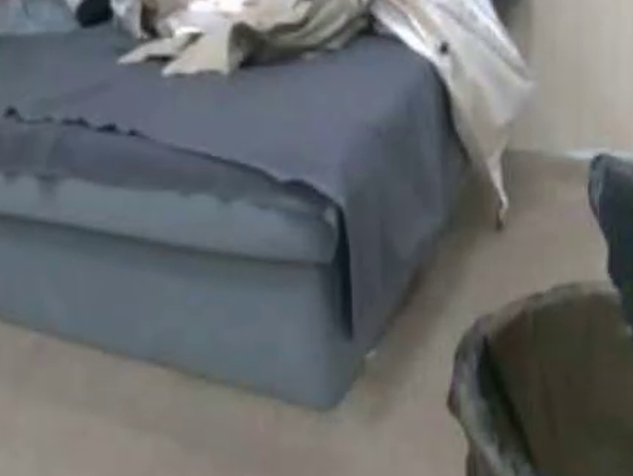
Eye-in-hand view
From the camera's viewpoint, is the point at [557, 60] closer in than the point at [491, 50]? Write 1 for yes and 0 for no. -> 0
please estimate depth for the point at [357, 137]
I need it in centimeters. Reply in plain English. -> From where the picture was taken, the point at [357, 137] is about 89.7 cm away.
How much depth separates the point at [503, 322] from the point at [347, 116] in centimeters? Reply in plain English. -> The range offset of the point at [347, 116] beyond the point at [503, 322] is 33.8 cm.
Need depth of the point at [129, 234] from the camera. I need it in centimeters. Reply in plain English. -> The distance from the camera to the point at [129, 234] comes out to 99.2 cm.
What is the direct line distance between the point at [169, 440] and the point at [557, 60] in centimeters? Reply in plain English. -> The vector from the point at [169, 440] to the point at [557, 60] has a length of 93.6 cm.
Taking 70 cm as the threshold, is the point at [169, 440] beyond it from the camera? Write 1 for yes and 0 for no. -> 1
